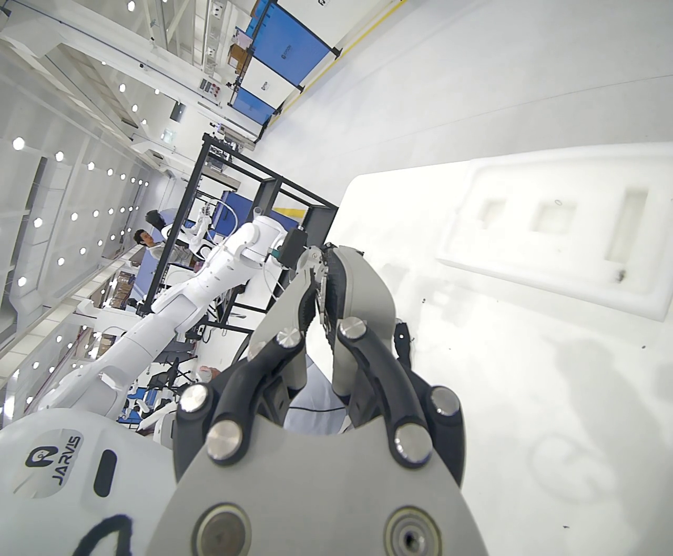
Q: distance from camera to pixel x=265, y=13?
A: 3.097 m
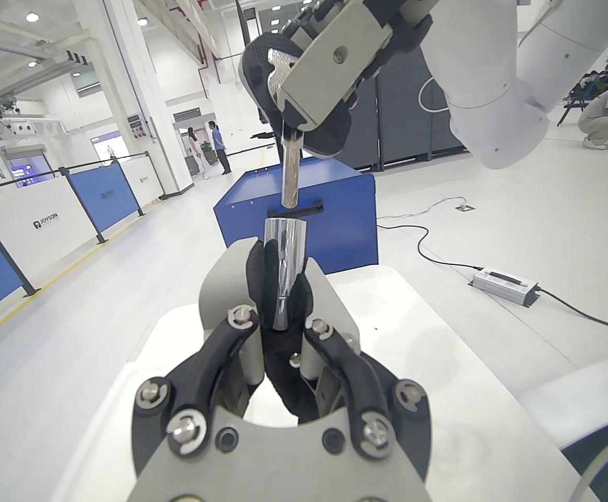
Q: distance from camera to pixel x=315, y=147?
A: 0.121 m
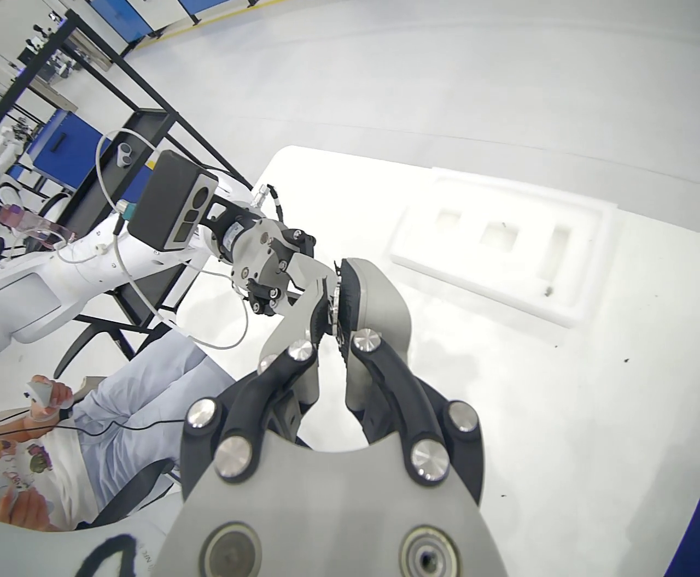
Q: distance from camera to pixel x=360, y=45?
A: 1.794 m
